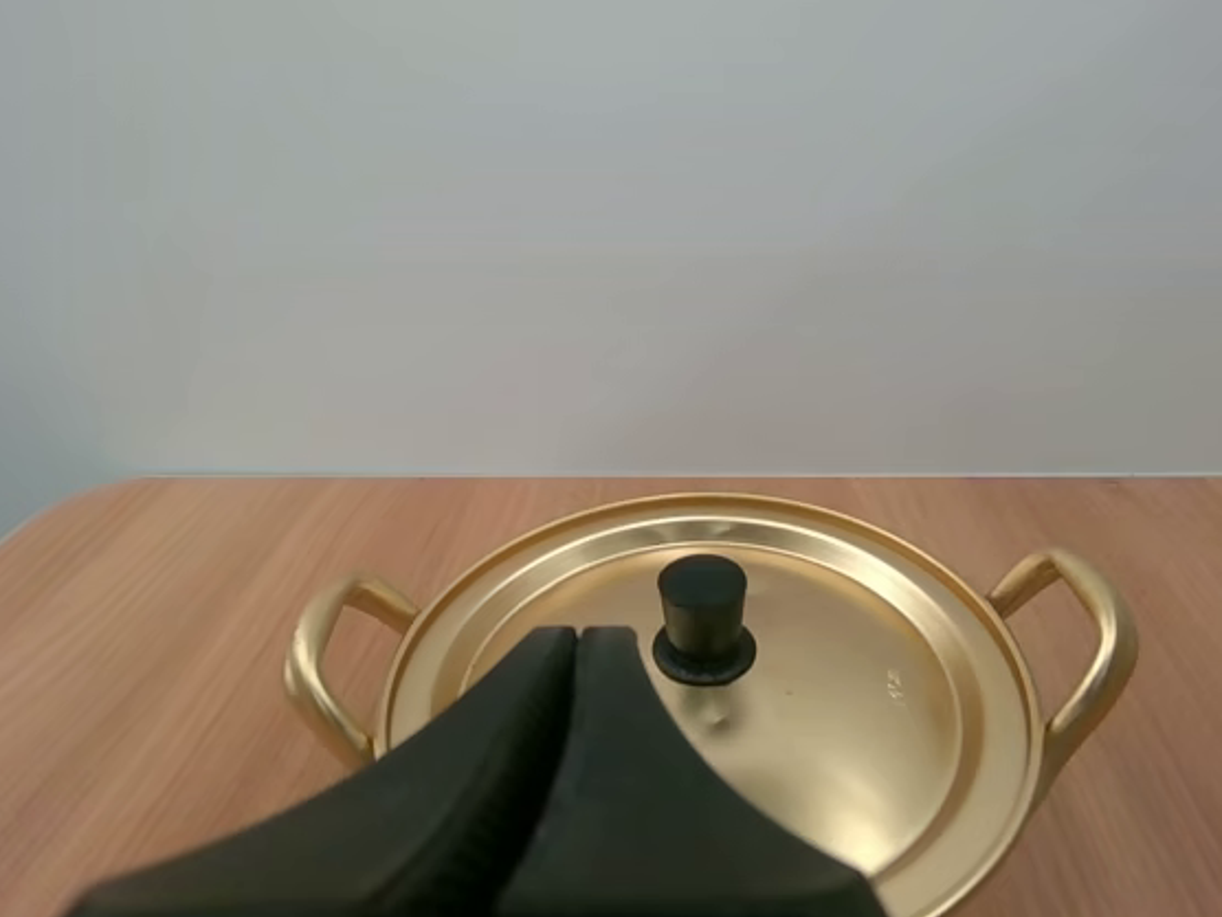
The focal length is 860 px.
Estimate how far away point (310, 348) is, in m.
0.42
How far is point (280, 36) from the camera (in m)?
0.35
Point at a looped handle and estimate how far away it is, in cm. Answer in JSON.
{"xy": [363, 592], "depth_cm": 24.2}
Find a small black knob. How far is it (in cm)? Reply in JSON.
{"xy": [706, 647], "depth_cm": 21.6}
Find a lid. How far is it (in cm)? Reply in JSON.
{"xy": [882, 722], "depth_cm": 21.2}
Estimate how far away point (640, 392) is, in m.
0.43
